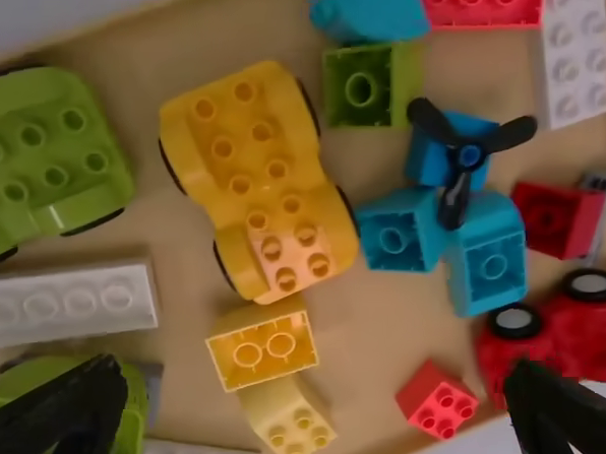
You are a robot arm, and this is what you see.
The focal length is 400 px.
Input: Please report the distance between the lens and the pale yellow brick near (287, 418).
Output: Approximately 0.206 m
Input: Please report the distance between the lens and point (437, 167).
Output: Approximately 0.177 m
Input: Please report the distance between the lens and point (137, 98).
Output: Approximately 0.171 m
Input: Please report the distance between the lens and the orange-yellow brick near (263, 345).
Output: Approximately 0.186 m
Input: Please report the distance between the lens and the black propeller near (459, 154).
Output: Approximately 0.169 m
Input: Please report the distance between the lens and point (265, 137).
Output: Approximately 0.160 m
